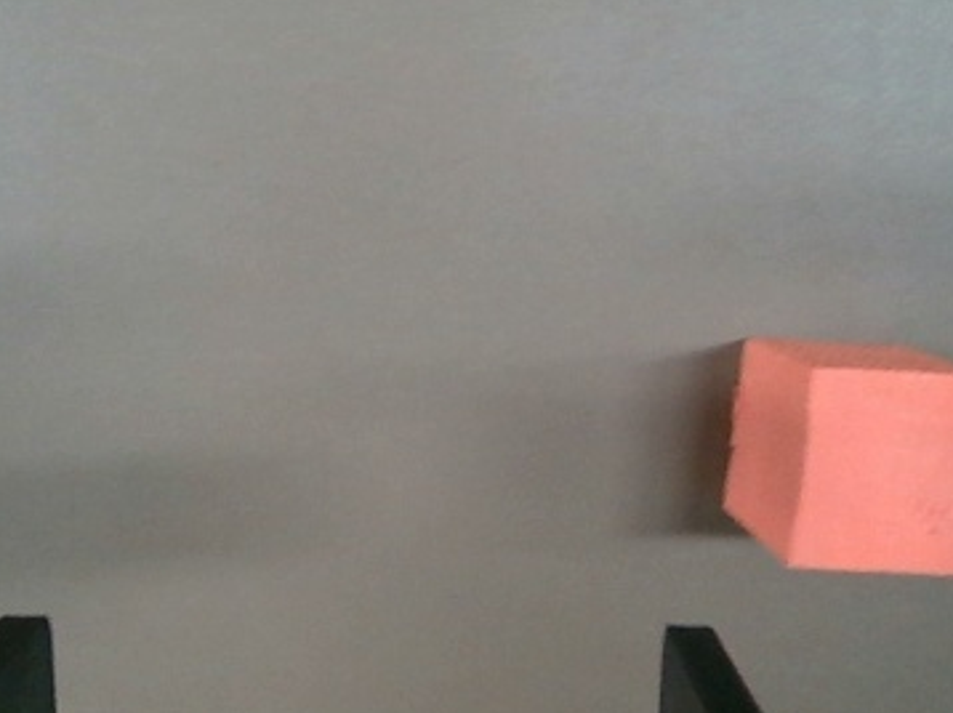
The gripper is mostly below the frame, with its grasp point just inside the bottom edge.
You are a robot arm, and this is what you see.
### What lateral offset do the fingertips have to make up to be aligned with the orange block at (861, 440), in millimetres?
From here, 140 millimetres right.

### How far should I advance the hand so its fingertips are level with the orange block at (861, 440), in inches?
Close to 5.7 inches.

